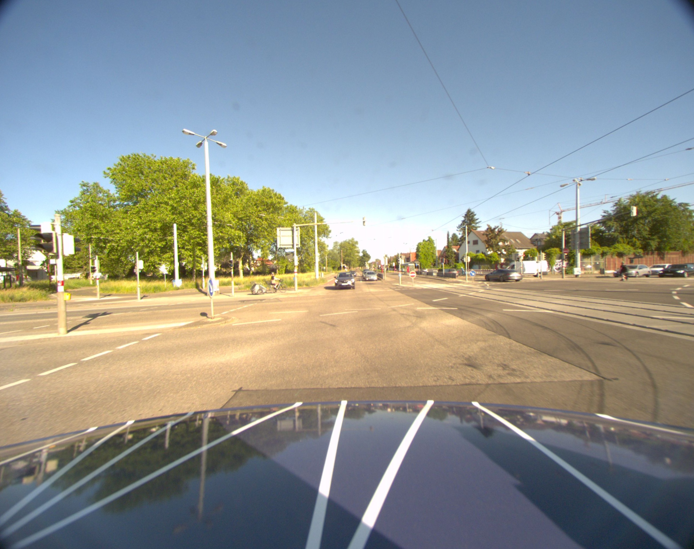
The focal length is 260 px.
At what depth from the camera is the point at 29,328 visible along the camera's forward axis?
29.2 feet

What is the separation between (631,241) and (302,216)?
64858 millimetres

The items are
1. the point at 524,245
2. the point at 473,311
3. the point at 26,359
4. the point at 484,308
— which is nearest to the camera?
the point at 26,359

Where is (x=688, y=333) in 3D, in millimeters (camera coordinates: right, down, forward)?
(7973, 1379, 6055)

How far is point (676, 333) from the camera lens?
613 centimetres

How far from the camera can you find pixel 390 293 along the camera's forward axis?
18631mm

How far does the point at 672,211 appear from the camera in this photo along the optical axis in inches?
1751

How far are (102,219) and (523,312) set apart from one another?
1801 inches

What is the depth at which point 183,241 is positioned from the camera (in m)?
30.4

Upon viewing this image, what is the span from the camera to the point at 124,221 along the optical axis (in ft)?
107

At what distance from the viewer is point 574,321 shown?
25.2 feet

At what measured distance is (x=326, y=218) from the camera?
6176 centimetres

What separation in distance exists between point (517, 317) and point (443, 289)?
38.7 feet

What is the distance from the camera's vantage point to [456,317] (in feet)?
28.5

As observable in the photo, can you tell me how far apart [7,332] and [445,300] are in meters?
17.2

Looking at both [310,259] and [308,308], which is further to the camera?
[310,259]

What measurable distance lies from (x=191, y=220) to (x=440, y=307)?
3231 cm

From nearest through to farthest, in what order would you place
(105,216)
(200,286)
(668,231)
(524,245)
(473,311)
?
(473,311) < (200,286) < (105,216) < (668,231) < (524,245)

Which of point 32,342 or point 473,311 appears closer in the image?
point 32,342

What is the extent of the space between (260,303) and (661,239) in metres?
68.1

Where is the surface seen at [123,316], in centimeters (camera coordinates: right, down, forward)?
(-1012, 187, 1142)

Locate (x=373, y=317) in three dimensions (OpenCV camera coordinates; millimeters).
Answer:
(920, 1542, 9120)

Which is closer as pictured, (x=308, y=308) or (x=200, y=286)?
(x=308, y=308)
